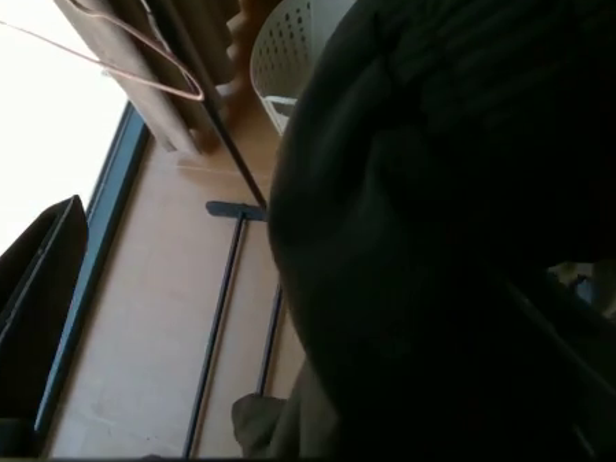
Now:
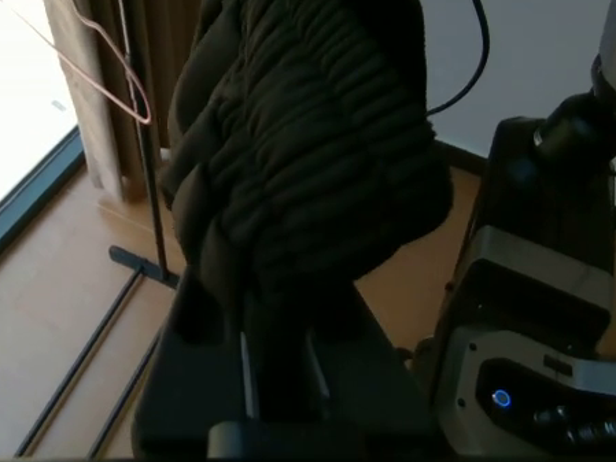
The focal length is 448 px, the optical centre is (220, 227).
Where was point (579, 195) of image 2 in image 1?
out of view
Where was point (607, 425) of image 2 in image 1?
out of view
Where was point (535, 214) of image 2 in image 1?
out of view
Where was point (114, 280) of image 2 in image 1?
[222, 232]
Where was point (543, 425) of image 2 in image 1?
out of view
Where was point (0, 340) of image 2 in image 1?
[141, 320]
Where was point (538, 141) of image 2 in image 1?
out of view
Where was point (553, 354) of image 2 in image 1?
out of view
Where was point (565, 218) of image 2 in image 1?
out of view
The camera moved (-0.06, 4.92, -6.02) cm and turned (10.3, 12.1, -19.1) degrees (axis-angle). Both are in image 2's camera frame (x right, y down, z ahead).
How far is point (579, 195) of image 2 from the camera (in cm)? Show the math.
Match in image 1: out of view, so can't triangulate
Depth by eye ≈ 54.5 cm
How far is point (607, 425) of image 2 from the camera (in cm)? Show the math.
Match in image 1: out of view, so can't triangulate
Depth by eye ≈ 39.8 cm
